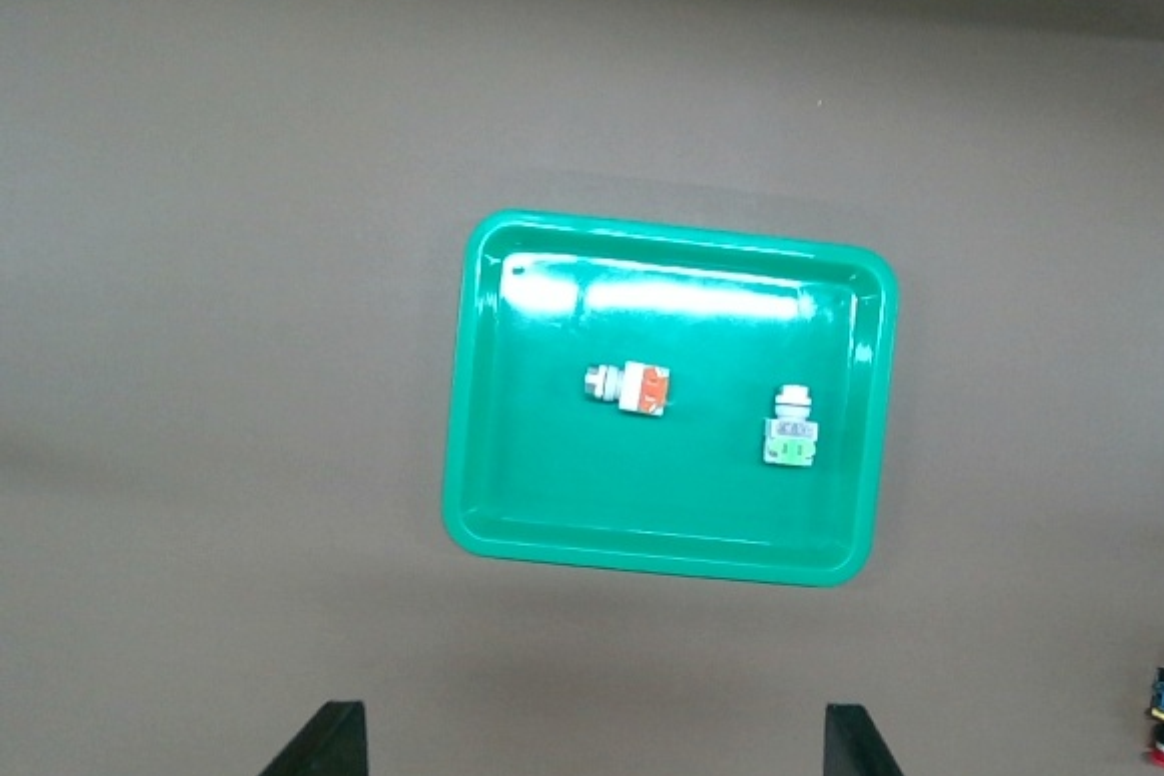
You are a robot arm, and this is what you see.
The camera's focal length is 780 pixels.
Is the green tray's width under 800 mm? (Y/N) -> Y
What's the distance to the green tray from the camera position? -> roughly 622 mm
